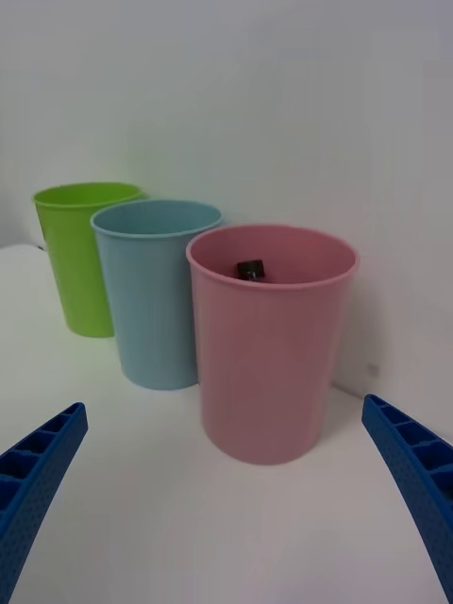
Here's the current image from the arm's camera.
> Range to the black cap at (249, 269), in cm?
43.8 centimetres
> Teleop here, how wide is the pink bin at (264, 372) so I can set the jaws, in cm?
13.9 centimetres
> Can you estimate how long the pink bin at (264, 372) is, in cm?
26.6 centimetres
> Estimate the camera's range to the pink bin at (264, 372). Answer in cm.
34.3 centimetres
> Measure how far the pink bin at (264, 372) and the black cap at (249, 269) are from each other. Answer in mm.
141 millimetres
